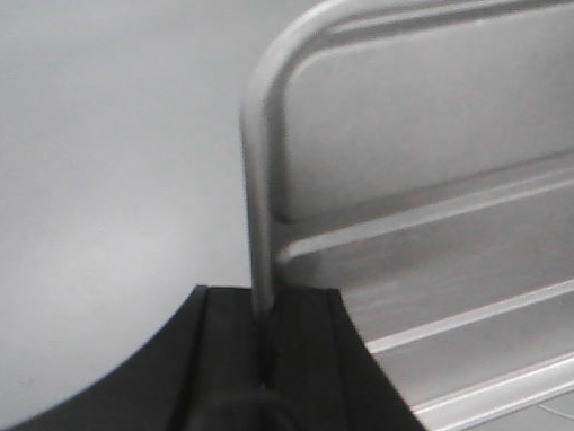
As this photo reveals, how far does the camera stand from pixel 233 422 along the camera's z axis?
0.260ft

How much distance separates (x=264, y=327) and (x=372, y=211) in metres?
0.04

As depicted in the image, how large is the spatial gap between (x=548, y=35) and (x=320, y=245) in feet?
0.22

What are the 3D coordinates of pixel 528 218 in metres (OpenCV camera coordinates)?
(0.063, 0.001, 0.153)

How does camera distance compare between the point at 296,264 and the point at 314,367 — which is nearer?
the point at 314,367

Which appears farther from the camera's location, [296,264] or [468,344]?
[468,344]

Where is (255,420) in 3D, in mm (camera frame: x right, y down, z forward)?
(-5, 29, 79)

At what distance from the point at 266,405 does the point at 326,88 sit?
0.206ft

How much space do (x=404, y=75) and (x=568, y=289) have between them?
0.370 ft

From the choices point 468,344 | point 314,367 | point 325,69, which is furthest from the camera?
point 468,344

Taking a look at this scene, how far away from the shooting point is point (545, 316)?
0.664ft

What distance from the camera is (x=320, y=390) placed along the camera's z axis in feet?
0.27

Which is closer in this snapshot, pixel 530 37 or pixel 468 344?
pixel 530 37

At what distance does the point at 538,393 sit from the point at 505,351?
0.06 metres

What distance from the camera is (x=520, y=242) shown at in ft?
0.52

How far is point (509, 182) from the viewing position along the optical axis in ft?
0.47

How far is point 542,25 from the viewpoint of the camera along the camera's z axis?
12.2 cm

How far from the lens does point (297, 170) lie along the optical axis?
118 millimetres

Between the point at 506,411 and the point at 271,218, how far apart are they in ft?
0.62

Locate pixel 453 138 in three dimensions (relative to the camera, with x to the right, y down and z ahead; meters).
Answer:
(0.038, -0.018, 0.130)

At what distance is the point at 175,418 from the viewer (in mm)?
73

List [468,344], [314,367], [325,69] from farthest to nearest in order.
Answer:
1. [468,344]
2. [325,69]
3. [314,367]

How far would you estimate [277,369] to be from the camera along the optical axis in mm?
88
